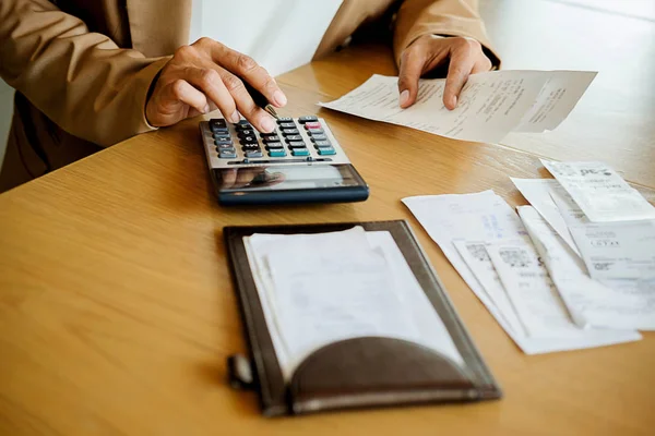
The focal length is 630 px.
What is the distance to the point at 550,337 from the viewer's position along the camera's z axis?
0.46 m

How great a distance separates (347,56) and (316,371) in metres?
0.77

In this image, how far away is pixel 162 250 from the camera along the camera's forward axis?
493 mm

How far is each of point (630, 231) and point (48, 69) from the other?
0.65 meters

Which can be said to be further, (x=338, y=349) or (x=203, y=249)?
(x=203, y=249)

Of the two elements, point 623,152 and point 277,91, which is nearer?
point 277,91

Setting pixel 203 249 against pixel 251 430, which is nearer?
pixel 251 430

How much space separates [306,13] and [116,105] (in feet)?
1.31

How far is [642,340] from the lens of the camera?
1.54ft

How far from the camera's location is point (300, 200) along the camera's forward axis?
1.84 feet

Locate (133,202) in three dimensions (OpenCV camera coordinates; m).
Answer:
(-0.17, -0.01, 0.55)

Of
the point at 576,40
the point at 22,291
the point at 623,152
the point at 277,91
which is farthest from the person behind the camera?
the point at 576,40

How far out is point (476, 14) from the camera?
1.05 metres

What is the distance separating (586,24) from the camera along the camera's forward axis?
1426mm

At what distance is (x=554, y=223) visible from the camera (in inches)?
23.3

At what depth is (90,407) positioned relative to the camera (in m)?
0.35

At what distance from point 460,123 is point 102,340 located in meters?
0.49

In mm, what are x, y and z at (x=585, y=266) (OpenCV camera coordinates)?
(221, 42, 539)

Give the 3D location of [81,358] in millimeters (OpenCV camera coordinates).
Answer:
(-150, 86, 385)

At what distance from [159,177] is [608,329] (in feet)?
1.34

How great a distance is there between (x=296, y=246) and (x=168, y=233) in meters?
0.11

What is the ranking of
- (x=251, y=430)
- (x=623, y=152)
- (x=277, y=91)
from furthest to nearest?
(x=623, y=152), (x=277, y=91), (x=251, y=430)

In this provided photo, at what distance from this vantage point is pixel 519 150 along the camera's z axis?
29.7 inches
